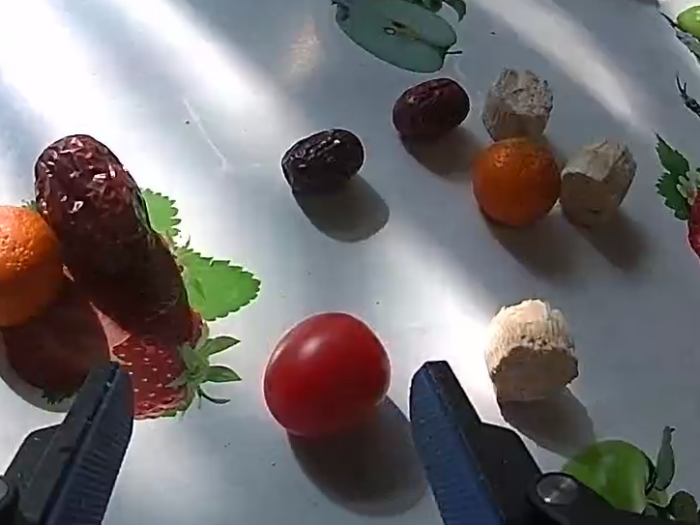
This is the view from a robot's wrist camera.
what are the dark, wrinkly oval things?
they look like dried dates
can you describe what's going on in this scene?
a gripper is reaching over a pale surface printed with fruit and leaves. scattered on it are small orange citrus fruits, dark wrinkled dried fruits, a round red one and some rough, pale chunks. bright streaks of light and shadows fall across everything.
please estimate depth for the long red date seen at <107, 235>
0.153 m
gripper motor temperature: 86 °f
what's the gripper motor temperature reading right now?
86 °f
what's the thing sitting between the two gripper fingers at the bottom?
it's a shiny red tomato, probably a cherry tomato.
